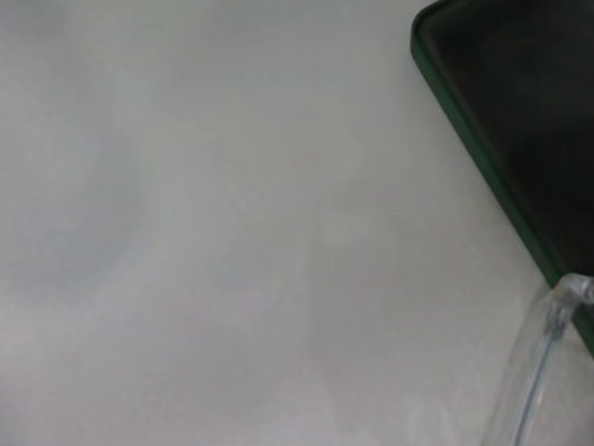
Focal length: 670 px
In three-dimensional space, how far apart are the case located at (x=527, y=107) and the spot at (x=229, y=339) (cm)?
Somewhere around 12.4 cm.

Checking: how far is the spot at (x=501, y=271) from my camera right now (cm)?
22.1 cm from the camera.

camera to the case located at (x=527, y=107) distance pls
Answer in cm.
It's 21.6 cm away.

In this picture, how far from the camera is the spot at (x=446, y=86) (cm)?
The depth is 22.0 cm.

